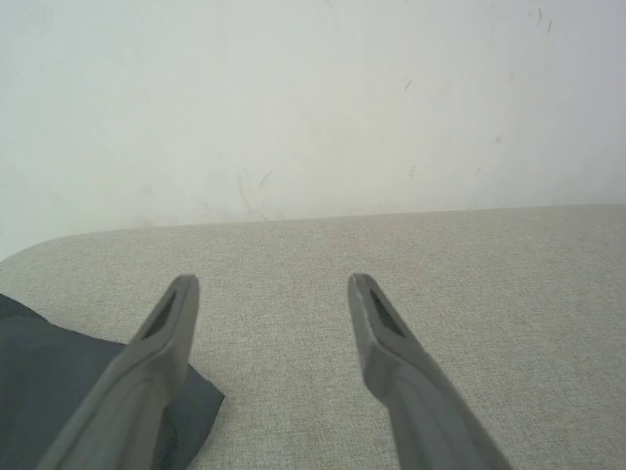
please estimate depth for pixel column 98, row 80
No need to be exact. 47 centimeters
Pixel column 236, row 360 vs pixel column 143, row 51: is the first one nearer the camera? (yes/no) yes
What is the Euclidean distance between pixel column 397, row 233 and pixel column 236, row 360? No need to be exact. 23 centimeters
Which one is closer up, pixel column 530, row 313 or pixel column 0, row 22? pixel column 530, row 313
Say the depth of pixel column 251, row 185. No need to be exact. 58 centimeters
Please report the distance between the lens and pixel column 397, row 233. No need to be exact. 42 centimeters
